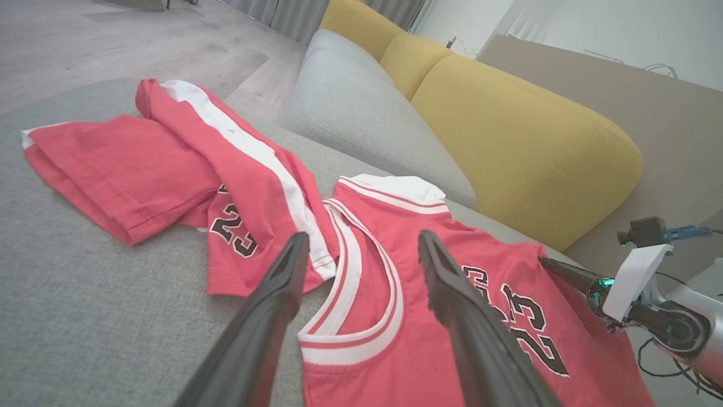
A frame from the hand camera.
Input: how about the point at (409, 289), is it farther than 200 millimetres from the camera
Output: Yes
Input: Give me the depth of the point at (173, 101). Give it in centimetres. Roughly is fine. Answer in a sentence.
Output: In this image, the depth of the point at (173, 101) is roughly 27 centimetres.
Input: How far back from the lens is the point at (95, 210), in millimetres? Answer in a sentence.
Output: The z-distance from the camera to the point at (95, 210) is 175 millimetres.
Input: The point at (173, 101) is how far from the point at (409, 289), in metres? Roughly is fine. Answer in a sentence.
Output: Measured in 3D, the distance from the point at (409, 289) to the point at (173, 101) is 0.29 metres.
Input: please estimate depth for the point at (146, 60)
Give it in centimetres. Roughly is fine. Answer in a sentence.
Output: The estimated depth of the point at (146, 60) from the camera is 111 centimetres.
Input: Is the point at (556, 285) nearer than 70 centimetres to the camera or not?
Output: Yes
